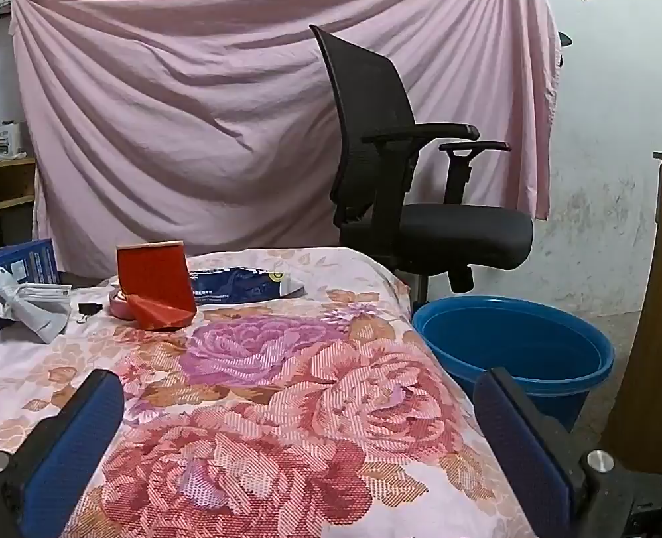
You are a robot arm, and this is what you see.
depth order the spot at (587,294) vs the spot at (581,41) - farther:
spot at (587,294)
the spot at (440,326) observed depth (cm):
54
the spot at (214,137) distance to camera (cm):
118
